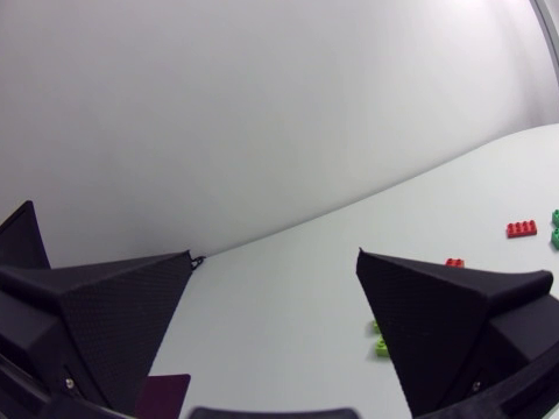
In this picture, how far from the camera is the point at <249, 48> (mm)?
Roughly 682 mm.
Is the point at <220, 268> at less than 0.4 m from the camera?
no
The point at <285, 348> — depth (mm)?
The depth is 383 mm.
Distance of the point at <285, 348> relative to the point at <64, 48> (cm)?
The distance is about 123.5 cm.
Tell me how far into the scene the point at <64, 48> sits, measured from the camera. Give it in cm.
About 63.4 cm.
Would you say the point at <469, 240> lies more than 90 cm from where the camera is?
no
